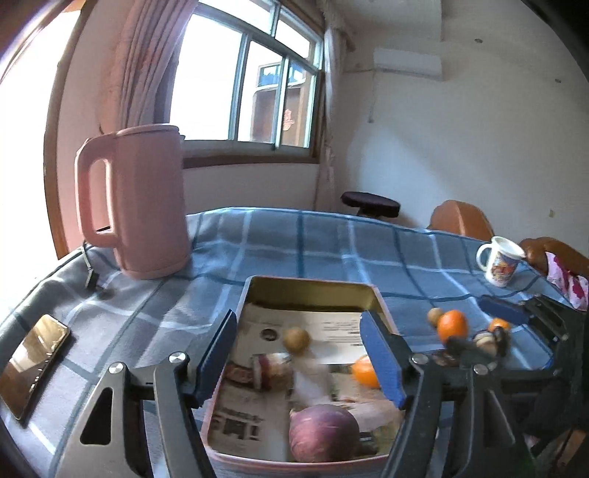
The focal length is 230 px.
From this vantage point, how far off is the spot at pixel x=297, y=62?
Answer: 154.0 centimeters
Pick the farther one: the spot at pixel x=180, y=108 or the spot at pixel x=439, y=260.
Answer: the spot at pixel x=180, y=108
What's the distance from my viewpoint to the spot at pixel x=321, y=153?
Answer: 233.2 centimeters
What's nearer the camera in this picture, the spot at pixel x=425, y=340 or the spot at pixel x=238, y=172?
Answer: the spot at pixel x=425, y=340
